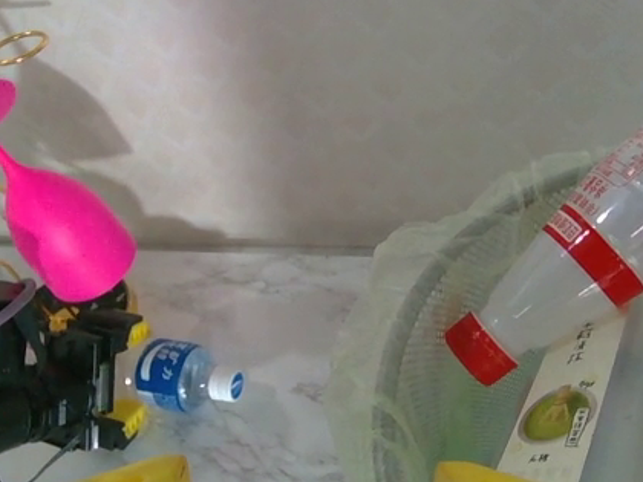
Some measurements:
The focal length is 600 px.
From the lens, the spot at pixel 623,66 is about 47.0 centimetres away.
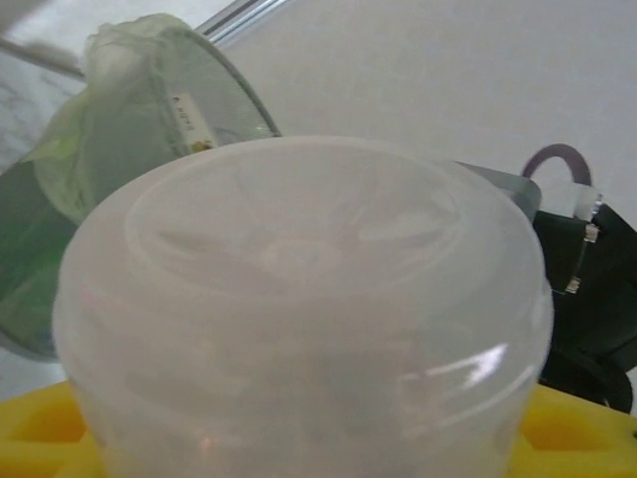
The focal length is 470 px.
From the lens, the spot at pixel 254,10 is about 77.5 centimetres away.
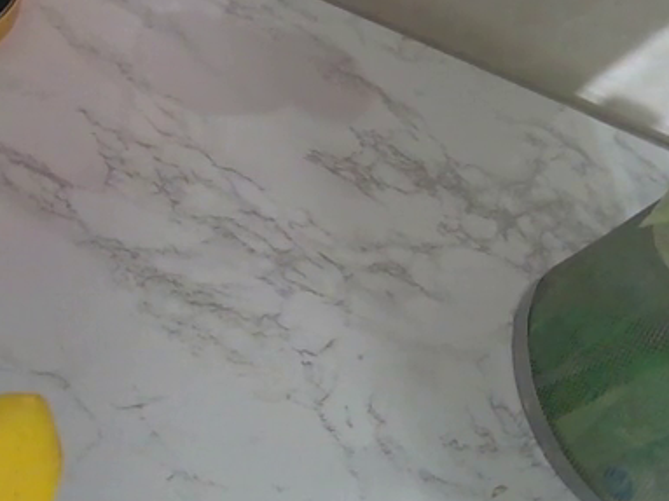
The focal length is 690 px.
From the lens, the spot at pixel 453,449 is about 44.3 centimetres away.
